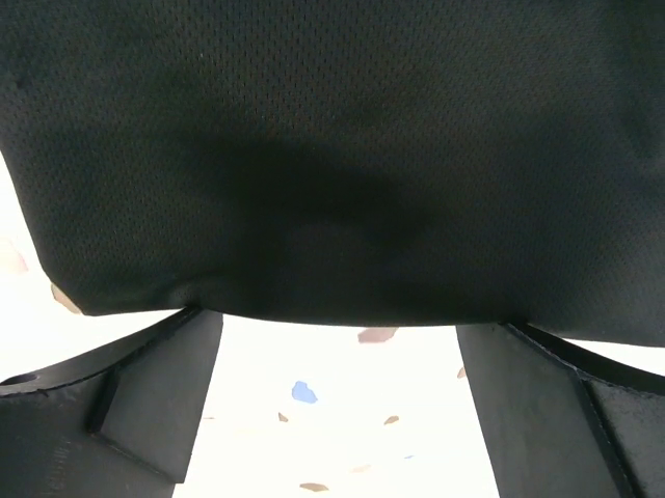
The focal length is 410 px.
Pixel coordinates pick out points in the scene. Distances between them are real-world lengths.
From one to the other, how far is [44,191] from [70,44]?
0.037m

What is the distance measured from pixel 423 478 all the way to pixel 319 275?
0.193 metres

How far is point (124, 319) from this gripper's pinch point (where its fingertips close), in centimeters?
8.1

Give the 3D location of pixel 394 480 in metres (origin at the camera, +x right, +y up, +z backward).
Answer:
(0.032, -0.136, -0.244)

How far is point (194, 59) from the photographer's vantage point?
0.085m

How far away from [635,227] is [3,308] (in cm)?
20.5

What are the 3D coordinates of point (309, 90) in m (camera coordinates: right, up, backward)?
(-0.007, 0.035, -0.087)

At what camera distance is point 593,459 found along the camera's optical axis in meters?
0.069

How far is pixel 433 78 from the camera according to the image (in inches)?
3.46

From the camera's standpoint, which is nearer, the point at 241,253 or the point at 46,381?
the point at 46,381

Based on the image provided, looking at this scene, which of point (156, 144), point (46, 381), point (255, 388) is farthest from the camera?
point (255, 388)

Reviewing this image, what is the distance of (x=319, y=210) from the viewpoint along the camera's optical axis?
0.104 metres

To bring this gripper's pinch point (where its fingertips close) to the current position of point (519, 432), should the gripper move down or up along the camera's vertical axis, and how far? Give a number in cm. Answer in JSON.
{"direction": "down", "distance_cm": 2.4}

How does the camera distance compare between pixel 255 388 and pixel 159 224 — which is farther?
pixel 255 388

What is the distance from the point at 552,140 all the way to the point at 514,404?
0.064m

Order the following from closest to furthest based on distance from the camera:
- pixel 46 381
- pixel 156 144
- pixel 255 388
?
pixel 46 381, pixel 156 144, pixel 255 388

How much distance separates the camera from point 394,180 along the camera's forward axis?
98 millimetres

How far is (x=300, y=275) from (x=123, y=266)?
48 millimetres

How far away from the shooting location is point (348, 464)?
230mm

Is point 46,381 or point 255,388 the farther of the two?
point 255,388

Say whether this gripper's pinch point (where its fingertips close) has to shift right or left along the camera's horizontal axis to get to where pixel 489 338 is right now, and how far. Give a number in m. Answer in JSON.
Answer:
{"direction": "right", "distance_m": 0.044}

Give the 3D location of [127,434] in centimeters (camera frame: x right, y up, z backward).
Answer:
(-4.4, -3.7, -8.4)

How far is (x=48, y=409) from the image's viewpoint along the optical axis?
62mm

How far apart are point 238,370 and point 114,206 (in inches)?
3.77

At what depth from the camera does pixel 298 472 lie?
23.4 cm

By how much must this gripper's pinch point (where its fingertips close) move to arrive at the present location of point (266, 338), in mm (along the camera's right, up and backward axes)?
(-28, -15, -13)

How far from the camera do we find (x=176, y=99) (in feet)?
0.295
